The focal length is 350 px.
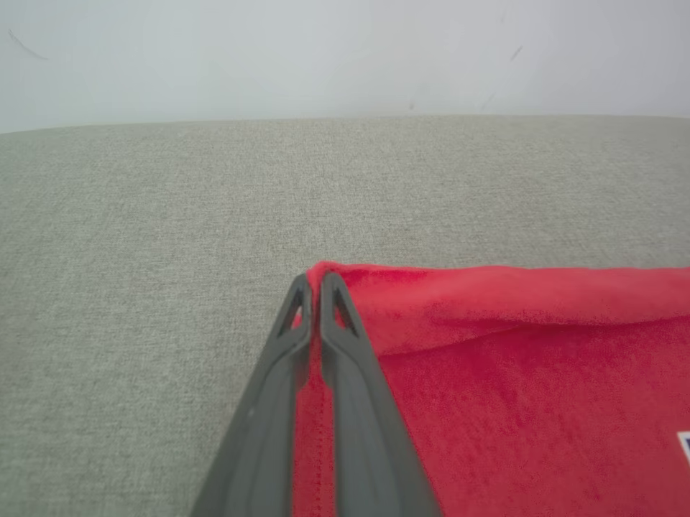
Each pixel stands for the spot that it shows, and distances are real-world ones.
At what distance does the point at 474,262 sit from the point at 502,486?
0.093 metres

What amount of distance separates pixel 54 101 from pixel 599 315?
543mm

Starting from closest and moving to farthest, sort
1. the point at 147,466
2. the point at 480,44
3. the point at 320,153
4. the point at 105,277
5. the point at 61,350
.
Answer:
the point at 147,466
the point at 61,350
the point at 105,277
the point at 320,153
the point at 480,44

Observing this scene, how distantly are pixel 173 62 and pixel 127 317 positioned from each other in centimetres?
34.6

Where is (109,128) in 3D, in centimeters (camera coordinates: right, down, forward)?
(-19.5, -10.9, 26.8)

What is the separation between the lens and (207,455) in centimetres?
11.4

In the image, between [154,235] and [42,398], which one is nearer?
[42,398]

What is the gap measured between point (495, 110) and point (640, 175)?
280 millimetres

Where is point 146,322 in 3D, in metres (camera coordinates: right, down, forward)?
(-0.084, 0.027, 0.142)

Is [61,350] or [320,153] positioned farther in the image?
[320,153]

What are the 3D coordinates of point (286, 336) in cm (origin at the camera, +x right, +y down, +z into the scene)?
(-1.3, 1.7, 7.8)

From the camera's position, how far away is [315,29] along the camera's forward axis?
1.206 feet

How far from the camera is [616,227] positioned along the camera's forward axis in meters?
0.199

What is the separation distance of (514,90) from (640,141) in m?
0.220

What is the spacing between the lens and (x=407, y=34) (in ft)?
1.271

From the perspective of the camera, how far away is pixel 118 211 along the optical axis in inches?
7.32

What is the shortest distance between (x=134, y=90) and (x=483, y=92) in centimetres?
42.8

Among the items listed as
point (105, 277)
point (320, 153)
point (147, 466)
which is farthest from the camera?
point (320, 153)

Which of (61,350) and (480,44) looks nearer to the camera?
(61,350)

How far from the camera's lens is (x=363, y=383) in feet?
0.223

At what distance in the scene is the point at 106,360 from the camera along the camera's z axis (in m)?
0.131

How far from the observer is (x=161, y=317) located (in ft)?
0.474

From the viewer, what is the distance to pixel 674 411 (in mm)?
137
